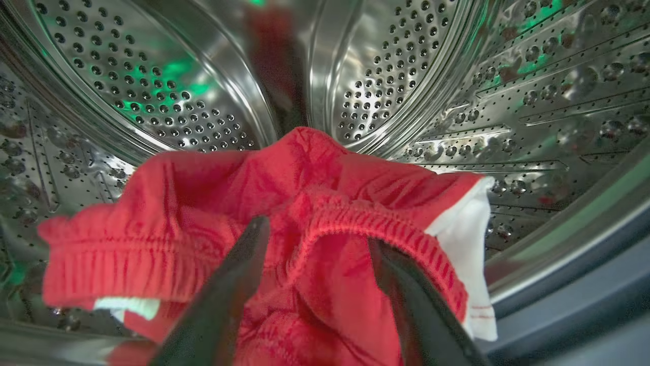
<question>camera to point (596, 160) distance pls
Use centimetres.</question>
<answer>The depth is 16.2 cm.</answer>
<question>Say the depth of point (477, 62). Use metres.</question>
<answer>I'd say 0.258 m.</answer>
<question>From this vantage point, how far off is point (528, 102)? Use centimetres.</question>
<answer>The camera is 21.1 cm from point (528, 102).</answer>
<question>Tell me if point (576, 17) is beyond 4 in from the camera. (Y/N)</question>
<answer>Y.</answer>
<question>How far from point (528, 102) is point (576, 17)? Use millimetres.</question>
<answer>Just about 69 mm.</answer>
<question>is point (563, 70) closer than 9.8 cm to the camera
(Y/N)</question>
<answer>N.</answer>
